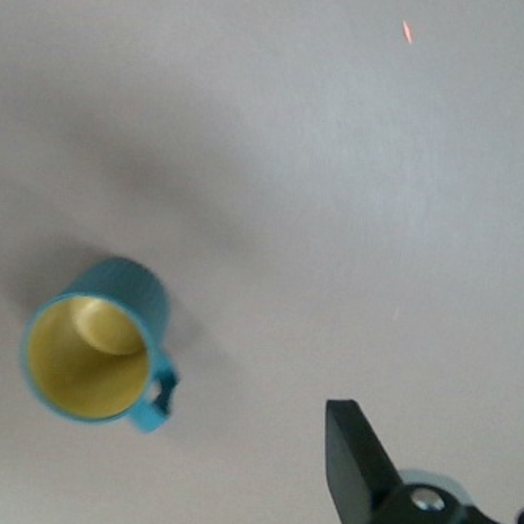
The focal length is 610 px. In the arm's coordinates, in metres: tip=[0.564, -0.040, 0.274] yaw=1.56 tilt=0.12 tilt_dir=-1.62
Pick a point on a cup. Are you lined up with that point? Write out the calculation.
Cup: at (93, 344)
Where the gripper would land: (214, 231)
Offset right in the image: about -0.089 m
Offset up in the image: about -0.083 m
Image right, in the arm's axes = (cos(yaw), sin(yaw)) = (cos(1.56), sin(1.56)) = (0.011, 1.000)
Image up, in the arm's axes = (-sin(yaw), cos(yaw)) = (-1.000, 0.011)
Move = offset right * image right + offset up * image up = -0.089 * (0.011, 1.000) + (-0.083) * (-1.000, 0.011) = (0.082, -0.090) m
New position = tip + move = (0.564, -0.040) + (0.082, -0.090) = (0.646, -0.130) m
Length of the move = sqrt(0.082^2 + (-0.090)^2) = 0.122 m
Lined up (within 0.02 m)? 0.122 >= 0.02, so no
